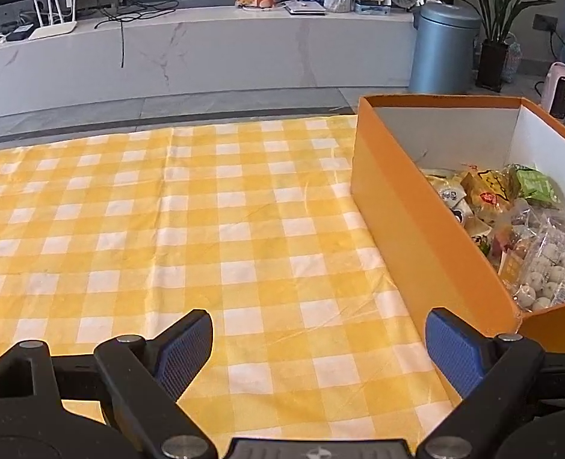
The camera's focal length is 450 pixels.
From the viewpoint of this photo, pixel column 147, row 277 is 0.4 meters away.
The segment joining pixel column 77, row 44 and pixel column 556, row 89 has a length of 1.9 meters.
As the crow flies, pixel column 32, row 127 to pixel column 198, row 181 is 1.4 meters.
The 3D distance between pixel column 47, row 22 and pixel column 129, row 136 comes to 1.4 meters.
In terms of distance to the camera, between pixel column 198, row 181 and pixel column 47, row 22 the larger belongs to pixel column 47, row 22.
Relative to the camera, pixel column 129, row 136 sits at a depth of 0.6 meters.
The camera is separated from pixel column 556, row 89 by 1.5 meters.
Along the camera's viewing axis, pixel column 77, row 44 is 1.5 meters out.
